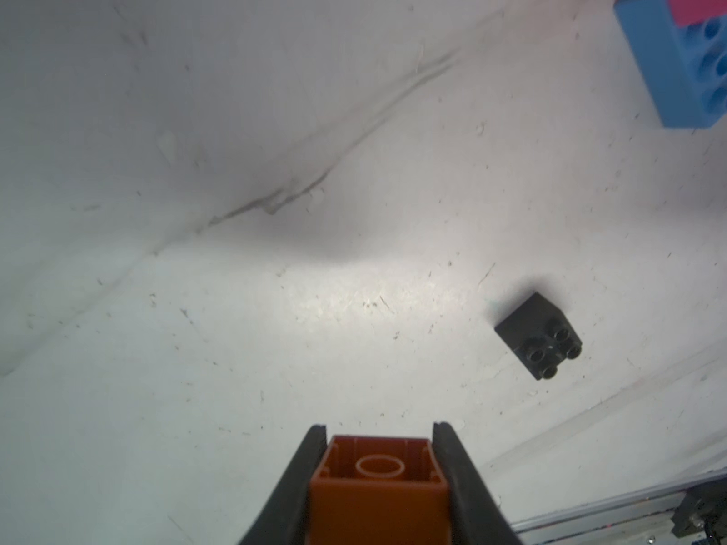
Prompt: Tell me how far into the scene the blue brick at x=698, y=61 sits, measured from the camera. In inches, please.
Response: That's 4.4 inches.

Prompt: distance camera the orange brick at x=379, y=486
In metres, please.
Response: 0.066 metres, roughly.

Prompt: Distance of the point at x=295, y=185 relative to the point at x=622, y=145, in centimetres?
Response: ~15.6 centimetres

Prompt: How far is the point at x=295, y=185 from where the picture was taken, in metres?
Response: Maybe 0.128 metres.

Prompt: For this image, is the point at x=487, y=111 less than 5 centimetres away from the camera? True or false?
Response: False

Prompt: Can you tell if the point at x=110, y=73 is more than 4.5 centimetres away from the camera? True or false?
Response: True

